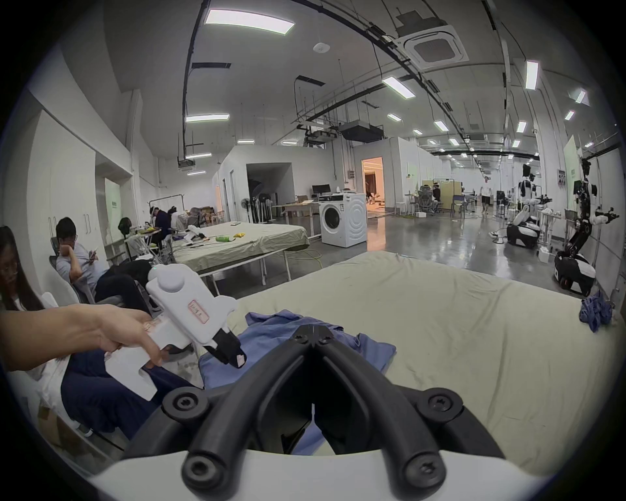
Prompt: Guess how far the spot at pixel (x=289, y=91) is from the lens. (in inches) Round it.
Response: Close to 207 inches.

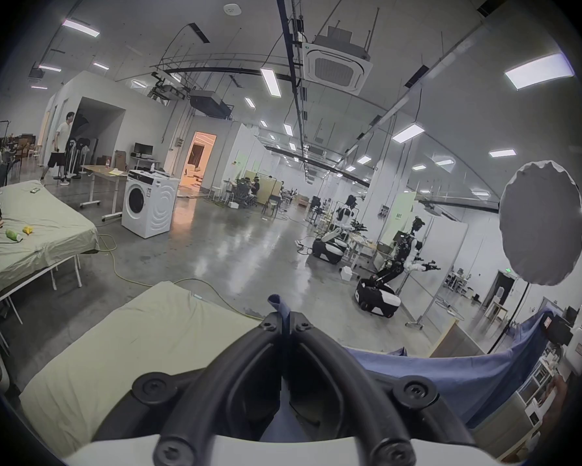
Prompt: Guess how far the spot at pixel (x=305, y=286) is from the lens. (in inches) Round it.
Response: Close to 104 inches.

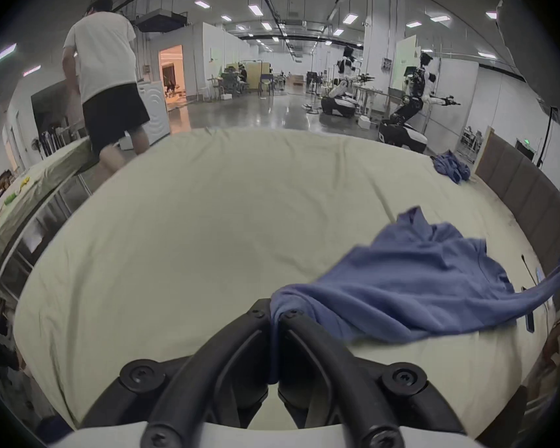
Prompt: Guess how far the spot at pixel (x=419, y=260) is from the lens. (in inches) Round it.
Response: Close to 9 inches.

